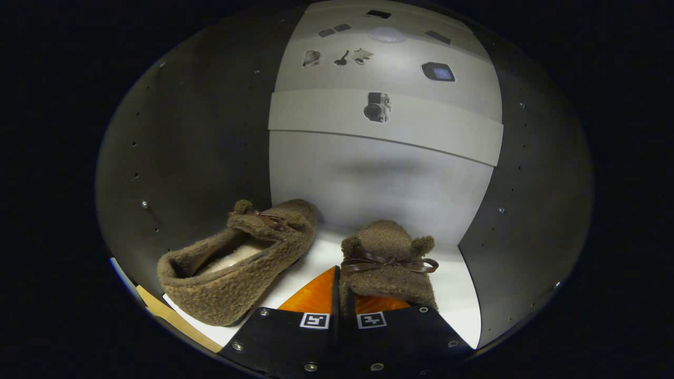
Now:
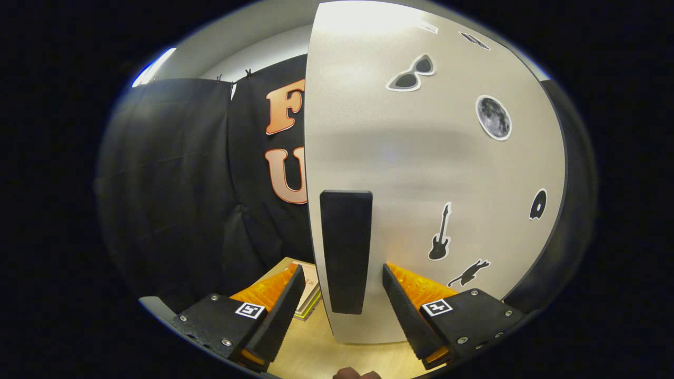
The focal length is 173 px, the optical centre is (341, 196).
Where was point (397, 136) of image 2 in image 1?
moved
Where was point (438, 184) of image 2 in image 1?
moved
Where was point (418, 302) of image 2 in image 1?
on the gripper
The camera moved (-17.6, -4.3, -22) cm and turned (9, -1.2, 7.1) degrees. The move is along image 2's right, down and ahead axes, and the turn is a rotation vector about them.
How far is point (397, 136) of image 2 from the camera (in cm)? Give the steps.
In image 1: it moved, so can't triangulate
Estimated depth ~ 11.4 cm
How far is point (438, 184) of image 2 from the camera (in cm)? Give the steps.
In image 1: it moved, so can't triangulate
Estimated depth ~ 11.6 cm
